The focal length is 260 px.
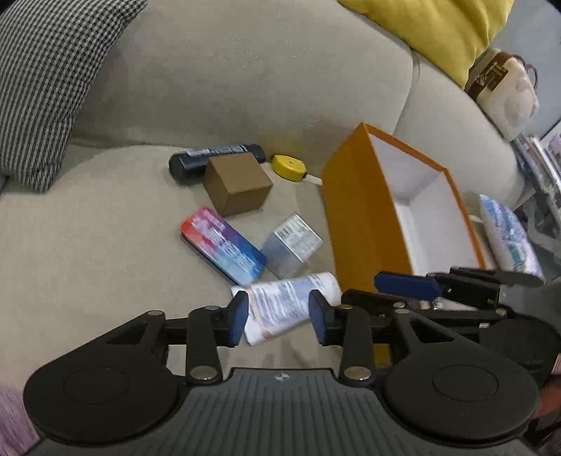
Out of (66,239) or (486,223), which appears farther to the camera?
(486,223)

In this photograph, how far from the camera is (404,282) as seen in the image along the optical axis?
170mm

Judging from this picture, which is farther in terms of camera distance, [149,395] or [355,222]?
[355,222]

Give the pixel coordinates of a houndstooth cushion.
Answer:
(46,81)

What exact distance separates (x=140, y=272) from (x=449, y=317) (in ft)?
0.818

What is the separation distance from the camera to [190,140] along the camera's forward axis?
0.341 metres

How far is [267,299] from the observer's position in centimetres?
24.9

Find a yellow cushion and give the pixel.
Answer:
(441, 31)

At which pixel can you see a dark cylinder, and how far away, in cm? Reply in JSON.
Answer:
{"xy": [190, 163], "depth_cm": 28.0}

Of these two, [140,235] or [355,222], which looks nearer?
[140,235]

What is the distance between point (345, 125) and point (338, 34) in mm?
152

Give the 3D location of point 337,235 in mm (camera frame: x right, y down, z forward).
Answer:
(74, 2, 333)

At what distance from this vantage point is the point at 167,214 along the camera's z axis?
267 millimetres

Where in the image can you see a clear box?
(292,243)

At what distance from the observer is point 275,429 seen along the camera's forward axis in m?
0.042

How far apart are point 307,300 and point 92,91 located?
0.380 metres

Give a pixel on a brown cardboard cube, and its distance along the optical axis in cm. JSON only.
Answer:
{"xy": [236, 184], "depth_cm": 27.0}

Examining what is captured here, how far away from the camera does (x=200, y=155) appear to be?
0.290m

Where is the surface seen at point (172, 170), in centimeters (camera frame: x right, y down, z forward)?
(-12.8, -7.5, 28.6)

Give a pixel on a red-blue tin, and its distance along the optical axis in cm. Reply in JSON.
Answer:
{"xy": [222, 245], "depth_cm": 25.5}

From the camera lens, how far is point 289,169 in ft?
1.217

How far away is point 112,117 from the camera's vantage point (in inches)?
10.92

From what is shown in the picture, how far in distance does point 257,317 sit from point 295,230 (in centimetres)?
9.3
